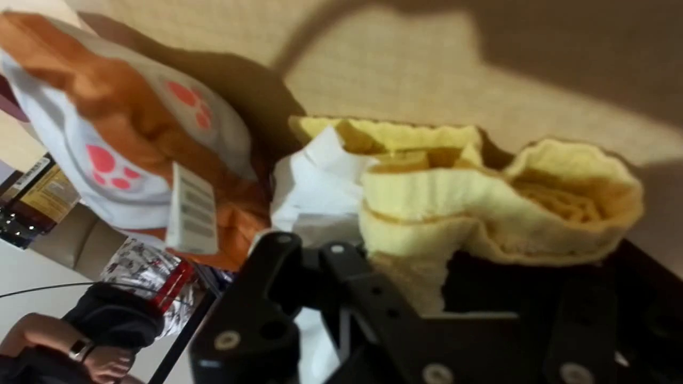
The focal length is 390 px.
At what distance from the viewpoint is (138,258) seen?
132.8cm

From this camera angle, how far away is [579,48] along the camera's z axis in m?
0.088

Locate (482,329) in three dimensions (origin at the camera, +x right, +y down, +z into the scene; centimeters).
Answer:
(3.3, 3.2, 9.3)

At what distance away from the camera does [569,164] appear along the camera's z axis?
109 millimetres

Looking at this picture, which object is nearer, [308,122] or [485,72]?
[485,72]

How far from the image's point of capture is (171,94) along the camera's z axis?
125 mm

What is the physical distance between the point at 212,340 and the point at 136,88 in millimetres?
78

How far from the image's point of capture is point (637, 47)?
0.083 m

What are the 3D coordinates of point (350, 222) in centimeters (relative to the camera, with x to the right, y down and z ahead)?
(0.2, 1.0, 14.3)

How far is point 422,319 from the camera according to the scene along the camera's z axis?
0.086 m

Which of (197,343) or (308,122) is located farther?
(308,122)

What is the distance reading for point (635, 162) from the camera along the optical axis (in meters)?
0.106

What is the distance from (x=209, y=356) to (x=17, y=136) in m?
0.415

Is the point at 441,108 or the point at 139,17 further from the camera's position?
the point at 139,17

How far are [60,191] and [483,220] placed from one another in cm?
38.6

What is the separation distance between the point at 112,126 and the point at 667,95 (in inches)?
5.61

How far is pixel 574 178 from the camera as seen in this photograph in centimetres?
11.1
